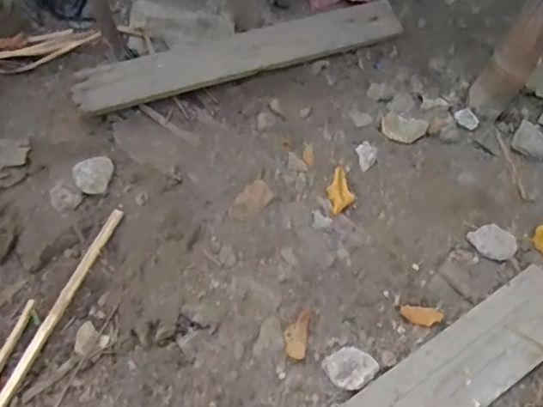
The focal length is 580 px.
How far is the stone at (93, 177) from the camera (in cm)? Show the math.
Edge pixels: (71, 172), (113, 172)
Real span ≈ 6.6 cm
Apparent span = 113 − 71 = 42 px
Distance = focal length × real span / apparent span = 580 × 6.6 / 42 = 91.1 cm
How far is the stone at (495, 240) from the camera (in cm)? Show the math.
Edge pixels: (469, 231), (511, 257)
Real span ≈ 7.5 cm
Apparent span = √((511 − 469)² + (257 − 231)²) = 49 px
Distance = focal length × real span / apparent span = 580 × 7.5 / 49 = 88.8 cm
